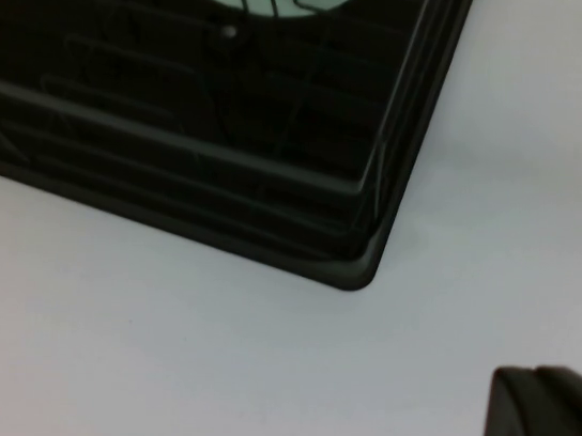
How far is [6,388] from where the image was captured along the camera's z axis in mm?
360

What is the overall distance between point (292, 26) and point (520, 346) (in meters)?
0.247

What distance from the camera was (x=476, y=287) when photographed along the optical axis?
1.239 feet

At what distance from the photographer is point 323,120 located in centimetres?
41.2

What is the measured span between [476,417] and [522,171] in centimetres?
15.5

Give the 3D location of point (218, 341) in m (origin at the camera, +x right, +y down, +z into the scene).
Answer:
(-0.041, 0.071, 0.366)

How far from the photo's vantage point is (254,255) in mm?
379

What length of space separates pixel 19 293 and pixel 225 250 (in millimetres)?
124

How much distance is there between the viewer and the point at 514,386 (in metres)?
0.106

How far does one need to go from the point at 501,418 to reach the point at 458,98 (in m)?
0.351

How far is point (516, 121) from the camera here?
424 millimetres

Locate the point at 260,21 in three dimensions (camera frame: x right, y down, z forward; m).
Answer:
(-0.020, -0.131, 0.433)

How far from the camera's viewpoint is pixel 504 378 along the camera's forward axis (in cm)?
11.1

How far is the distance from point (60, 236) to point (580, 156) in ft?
1.067

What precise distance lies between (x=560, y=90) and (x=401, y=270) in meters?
0.166

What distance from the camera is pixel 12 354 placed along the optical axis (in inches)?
14.41

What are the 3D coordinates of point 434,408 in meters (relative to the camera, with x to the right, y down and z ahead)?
(0.078, 0.104, 0.352)

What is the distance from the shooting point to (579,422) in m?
0.093
